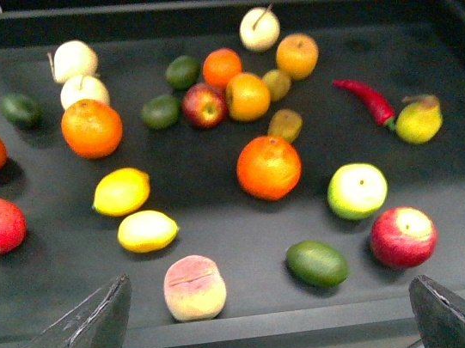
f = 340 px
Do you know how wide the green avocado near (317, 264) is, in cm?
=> Somewhere near 6 cm.
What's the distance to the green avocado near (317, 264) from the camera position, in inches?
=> Roughly 16 in from the viewpoint.
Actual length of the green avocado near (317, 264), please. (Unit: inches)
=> Looks like 3 in.
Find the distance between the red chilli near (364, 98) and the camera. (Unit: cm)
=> Maybe 64 cm.
